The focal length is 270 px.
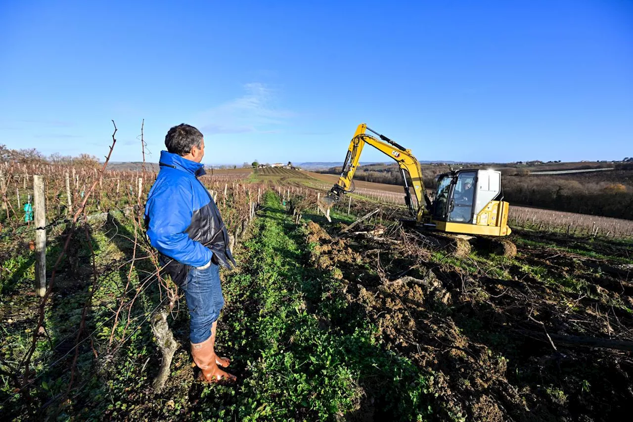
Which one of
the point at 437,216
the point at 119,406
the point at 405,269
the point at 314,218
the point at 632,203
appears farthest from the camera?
the point at 632,203

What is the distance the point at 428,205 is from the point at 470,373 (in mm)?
7469

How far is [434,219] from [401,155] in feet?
8.45

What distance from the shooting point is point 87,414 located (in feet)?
8.45

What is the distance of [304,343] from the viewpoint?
12.1ft

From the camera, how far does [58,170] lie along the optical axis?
18906mm

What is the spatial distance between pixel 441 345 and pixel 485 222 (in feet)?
20.3

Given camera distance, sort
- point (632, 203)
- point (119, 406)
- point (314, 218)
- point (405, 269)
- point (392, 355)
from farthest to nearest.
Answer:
point (632, 203) → point (314, 218) → point (405, 269) → point (392, 355) → point (119, 406)

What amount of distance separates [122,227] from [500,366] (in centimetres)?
1081

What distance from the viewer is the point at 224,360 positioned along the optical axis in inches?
129

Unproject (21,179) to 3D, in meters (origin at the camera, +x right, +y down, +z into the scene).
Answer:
(-18.14, -1.92, 16.75)

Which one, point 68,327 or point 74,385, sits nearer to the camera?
point 74,385

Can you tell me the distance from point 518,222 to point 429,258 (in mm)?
14426

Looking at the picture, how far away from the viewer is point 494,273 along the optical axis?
702 centimetres

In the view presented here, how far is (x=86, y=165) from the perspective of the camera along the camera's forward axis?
1131cm

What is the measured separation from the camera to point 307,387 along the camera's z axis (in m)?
2.99

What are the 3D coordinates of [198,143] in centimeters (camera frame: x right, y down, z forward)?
(-112, -64, 258)

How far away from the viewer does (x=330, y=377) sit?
3.14 meters

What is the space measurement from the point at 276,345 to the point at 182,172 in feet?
8.25

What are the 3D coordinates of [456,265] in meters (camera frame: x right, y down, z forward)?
(3.88, 1.51, 7.55)

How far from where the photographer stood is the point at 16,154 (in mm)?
10594

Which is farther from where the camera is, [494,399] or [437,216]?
[437,216]

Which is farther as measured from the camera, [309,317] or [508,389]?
[309,317]
